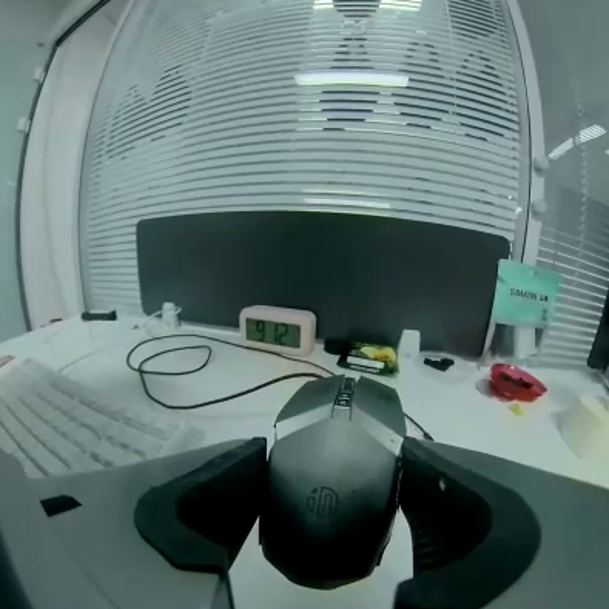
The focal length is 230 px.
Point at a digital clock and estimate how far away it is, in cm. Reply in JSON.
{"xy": [287, 330], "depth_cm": 40.5}
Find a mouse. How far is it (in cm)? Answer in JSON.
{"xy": [332, 478], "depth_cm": 7.5}
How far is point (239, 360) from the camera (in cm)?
38.6
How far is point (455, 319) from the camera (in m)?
0.41
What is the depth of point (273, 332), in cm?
41.1
